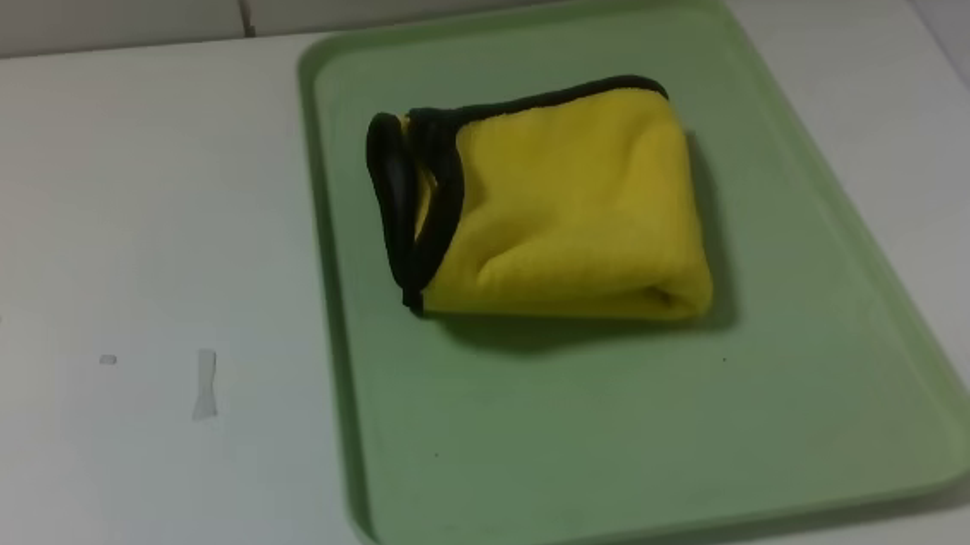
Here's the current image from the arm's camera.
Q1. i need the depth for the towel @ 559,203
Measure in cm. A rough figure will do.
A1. 49

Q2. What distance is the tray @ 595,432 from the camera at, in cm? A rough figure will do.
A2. 46

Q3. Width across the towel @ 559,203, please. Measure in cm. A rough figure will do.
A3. 15

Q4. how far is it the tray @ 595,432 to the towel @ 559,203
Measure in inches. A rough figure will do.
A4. 4

